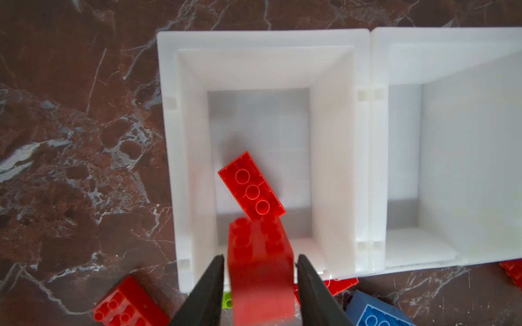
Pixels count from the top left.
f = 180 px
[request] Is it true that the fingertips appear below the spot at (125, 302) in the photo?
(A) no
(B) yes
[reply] A
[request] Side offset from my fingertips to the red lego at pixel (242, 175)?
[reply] Left by 0.5 inches.
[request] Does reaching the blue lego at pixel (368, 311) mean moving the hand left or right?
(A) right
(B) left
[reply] A
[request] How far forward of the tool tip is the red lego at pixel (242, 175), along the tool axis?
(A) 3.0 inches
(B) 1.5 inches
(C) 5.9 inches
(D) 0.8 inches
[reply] A
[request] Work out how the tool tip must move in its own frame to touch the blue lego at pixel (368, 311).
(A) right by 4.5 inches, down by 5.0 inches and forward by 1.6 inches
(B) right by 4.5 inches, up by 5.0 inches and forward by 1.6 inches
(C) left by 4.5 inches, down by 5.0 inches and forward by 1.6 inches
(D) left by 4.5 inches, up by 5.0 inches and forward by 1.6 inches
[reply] A
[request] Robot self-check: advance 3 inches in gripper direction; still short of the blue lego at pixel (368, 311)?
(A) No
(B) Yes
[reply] A
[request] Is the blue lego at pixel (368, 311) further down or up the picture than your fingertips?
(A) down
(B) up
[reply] A
